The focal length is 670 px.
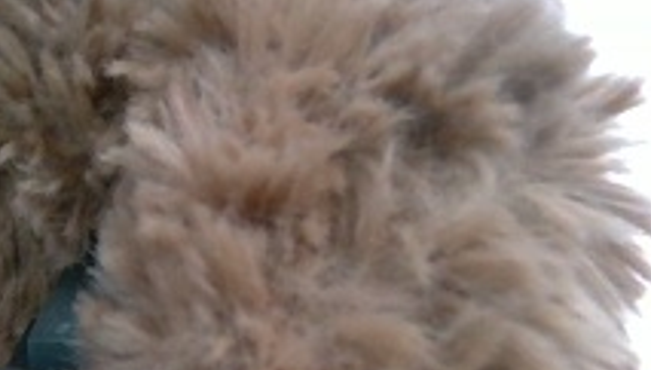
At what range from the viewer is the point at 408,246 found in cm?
7.3

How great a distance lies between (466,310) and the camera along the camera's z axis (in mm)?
71

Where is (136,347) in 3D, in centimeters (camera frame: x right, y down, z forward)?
(-2.1, 1.8, 7.0)

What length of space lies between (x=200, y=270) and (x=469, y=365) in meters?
0.03

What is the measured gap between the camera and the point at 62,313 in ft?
0.25

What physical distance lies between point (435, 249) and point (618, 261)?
0.073 ft

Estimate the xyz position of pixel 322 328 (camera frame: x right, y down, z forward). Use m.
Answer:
(0.000, 0.015, 0.068)

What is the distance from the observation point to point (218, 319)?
6.8cm

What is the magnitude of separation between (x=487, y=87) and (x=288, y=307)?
3.5 centimetres

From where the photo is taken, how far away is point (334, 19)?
3.20 inches

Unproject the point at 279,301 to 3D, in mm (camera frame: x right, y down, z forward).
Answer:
(-5, 12, 70)

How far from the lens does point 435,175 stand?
3.06 inches

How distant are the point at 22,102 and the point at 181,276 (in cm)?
3.6

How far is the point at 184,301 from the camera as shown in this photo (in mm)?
70

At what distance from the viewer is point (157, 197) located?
7.4 centimetres

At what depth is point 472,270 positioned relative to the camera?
0.239 feet
